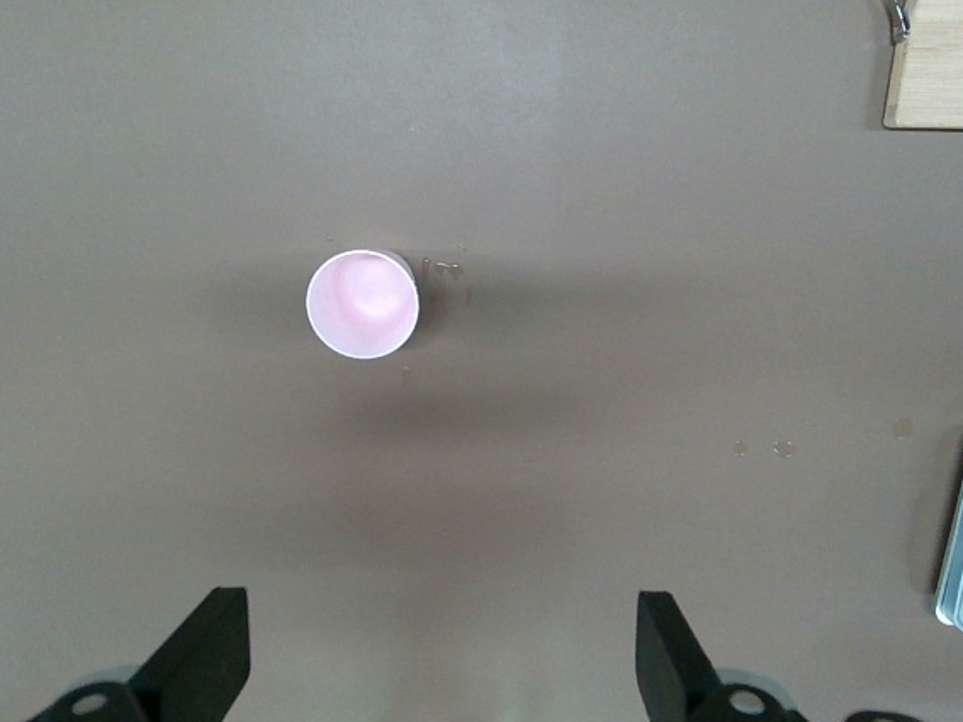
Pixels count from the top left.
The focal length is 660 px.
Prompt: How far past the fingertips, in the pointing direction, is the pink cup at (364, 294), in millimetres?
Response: Approx. 366 mm

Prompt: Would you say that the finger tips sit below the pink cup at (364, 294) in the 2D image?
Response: Yes

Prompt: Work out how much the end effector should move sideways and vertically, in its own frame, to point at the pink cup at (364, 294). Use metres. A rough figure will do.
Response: Left 0.09 m, up 0.08 m

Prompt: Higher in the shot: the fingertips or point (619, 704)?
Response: The fingertips

